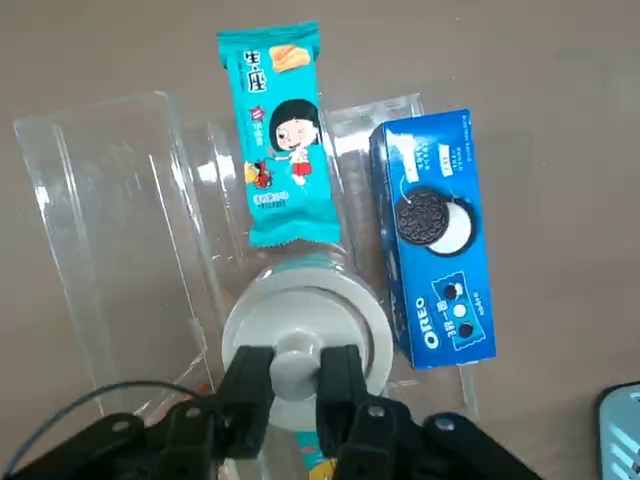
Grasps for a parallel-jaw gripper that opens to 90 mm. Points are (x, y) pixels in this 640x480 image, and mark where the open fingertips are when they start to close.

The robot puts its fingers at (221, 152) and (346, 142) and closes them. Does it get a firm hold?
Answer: Yes

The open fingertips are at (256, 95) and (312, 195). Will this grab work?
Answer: No

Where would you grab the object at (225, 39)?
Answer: [[228, 151], [340, 140]]

